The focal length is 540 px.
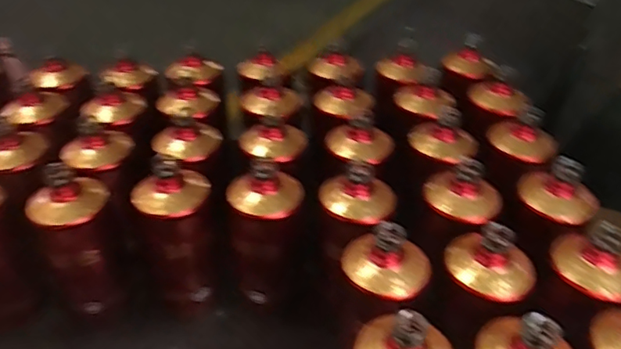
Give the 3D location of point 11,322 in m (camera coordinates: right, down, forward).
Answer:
(-0.332, 0.165, 0.604)

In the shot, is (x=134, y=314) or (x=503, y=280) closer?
(x=503, y=280)

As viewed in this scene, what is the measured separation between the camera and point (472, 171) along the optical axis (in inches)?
22.19

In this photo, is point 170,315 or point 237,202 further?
point 170,315

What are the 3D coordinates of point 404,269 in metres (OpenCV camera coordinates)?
(0.084, 0.085, 0.487)

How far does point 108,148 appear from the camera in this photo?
2.057 feet

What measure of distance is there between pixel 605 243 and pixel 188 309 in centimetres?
45.0

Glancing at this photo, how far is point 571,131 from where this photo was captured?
1.258 m

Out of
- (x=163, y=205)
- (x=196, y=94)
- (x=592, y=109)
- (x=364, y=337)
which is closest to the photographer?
(x=364, y=337)

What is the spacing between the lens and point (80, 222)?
548 millimetres

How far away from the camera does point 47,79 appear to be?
0.754 meters

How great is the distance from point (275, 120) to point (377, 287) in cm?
24.8

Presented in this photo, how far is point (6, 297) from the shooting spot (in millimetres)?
601

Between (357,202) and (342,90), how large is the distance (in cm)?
20.2

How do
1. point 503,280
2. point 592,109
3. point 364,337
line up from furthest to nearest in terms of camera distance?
point 592,109 → point 503,280 → point 364,337

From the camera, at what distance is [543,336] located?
1.341 ft

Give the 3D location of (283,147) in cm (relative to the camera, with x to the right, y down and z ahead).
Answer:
(-3.2, -3.2, 65.0)

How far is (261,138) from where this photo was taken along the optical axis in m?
0.649

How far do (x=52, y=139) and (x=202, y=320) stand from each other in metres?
0.277

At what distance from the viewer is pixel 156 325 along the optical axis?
2.099 ft

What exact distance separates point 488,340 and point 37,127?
0.568 metres

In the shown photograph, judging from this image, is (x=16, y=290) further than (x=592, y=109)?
No

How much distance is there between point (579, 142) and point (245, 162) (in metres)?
0.956
